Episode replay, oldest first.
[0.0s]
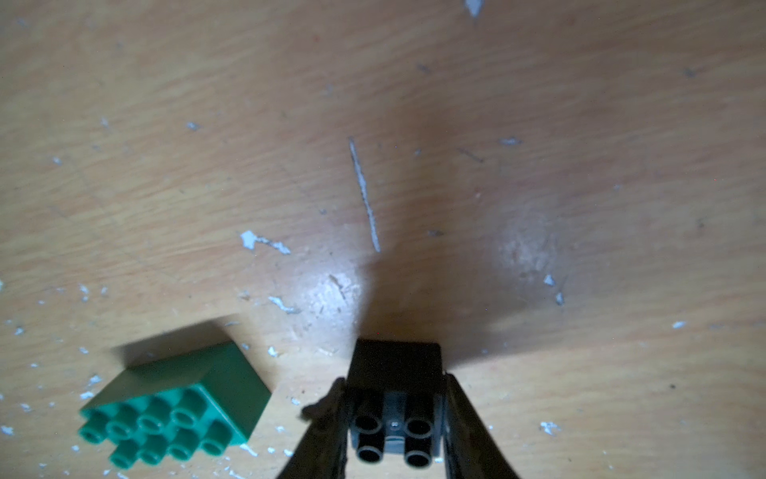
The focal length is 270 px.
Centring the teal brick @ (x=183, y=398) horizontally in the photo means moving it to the right.
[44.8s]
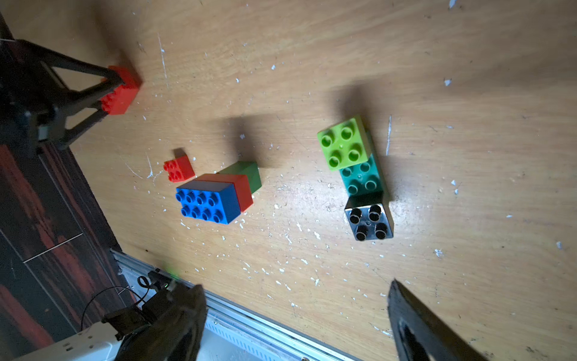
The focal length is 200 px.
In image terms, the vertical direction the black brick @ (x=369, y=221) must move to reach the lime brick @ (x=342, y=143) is up.
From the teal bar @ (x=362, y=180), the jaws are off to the left as seen in the photo.
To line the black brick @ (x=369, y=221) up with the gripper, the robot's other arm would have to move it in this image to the left.
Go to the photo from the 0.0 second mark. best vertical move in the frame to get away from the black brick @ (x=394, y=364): down
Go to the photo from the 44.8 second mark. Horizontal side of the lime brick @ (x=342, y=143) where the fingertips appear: left
